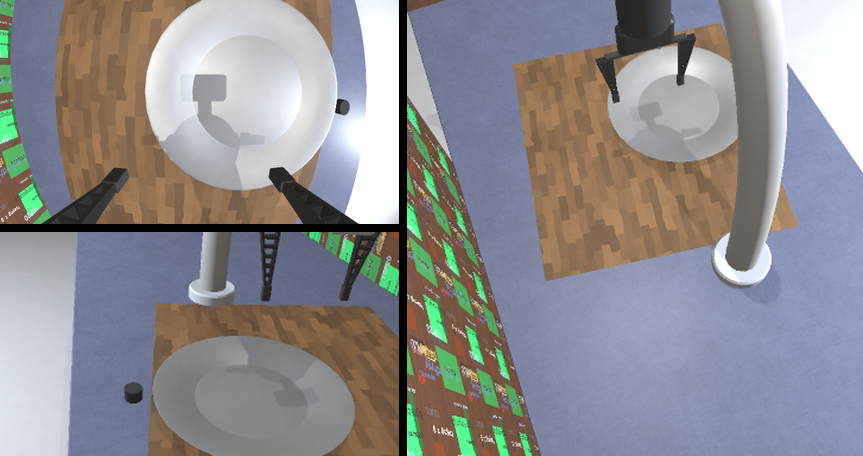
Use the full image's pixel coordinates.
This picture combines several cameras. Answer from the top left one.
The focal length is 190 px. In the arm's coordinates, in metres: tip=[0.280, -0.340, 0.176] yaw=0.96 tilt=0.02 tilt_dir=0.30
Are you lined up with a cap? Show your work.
Cap: at (342, 107)
Going straight down, the gripper lands at: (197, 129)
Gap right in the image ~ 0.212 m
Gap up in the image ~ 0.030 m
Image right, in the arm's axes = (cos(yaw), sin(yaw)) = (cos(0.96), sin(0.96)) = (0.574, 0.819)
Image up, in the arm's axes = (-sin(yaw), cos(yaw)) = (-0.819, 0.574)
Move = gap right * image right + gap up * image up = 0.212 * (0.574, 0.819) + 0.030 * (-0.819, 0.574) = (0.097, 0.191) m
Goal = tip + move = (0.280, -0.340) + (0.097, 0.191) = (0.377, -0.149) m
Distance to move = sqrt(0.097**2 + 0.191**2) = 0.214 m
Lined up (within 0.02 m)? 0.214 >= 0.02, so no
